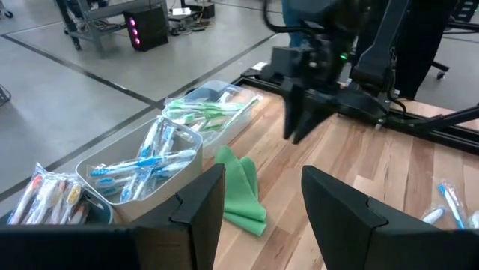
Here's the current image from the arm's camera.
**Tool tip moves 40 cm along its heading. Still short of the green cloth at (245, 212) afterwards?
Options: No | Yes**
No

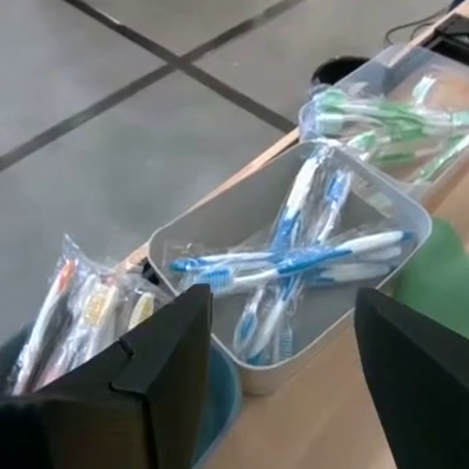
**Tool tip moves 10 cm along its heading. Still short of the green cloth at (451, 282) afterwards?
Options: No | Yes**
Yes

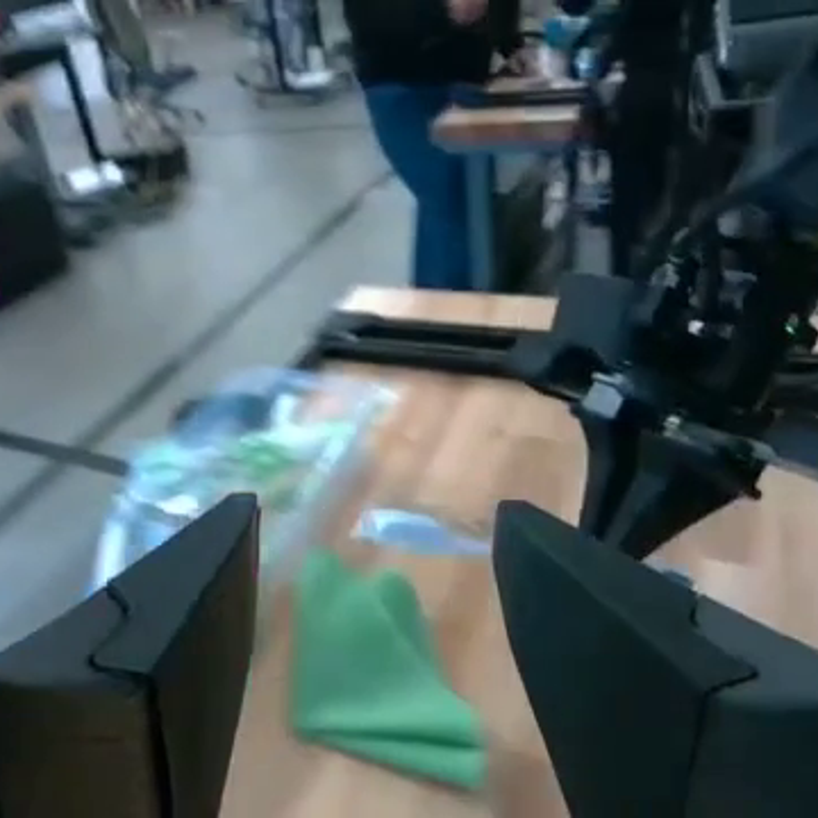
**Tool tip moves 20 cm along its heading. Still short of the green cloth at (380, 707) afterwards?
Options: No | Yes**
Yes

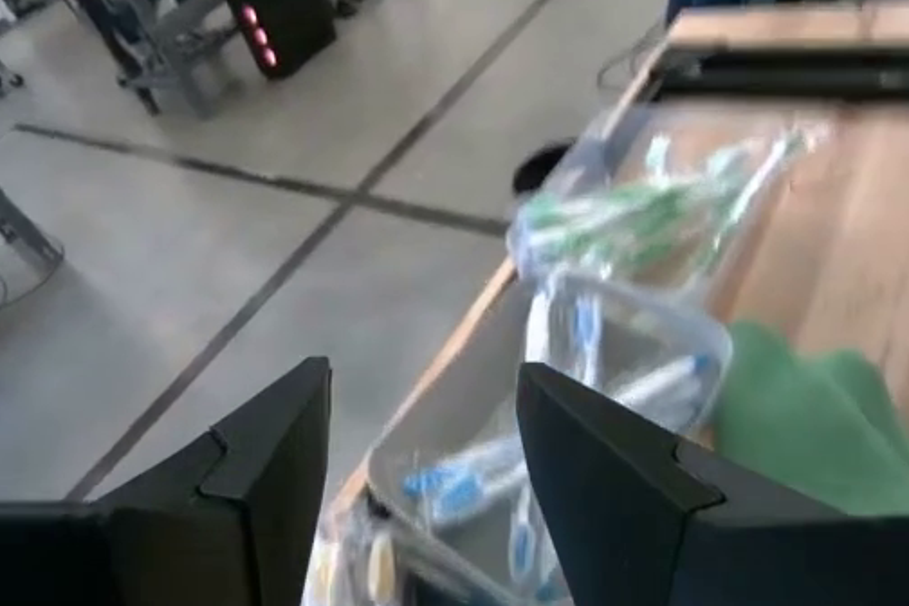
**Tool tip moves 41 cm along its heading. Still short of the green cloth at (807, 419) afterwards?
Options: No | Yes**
No

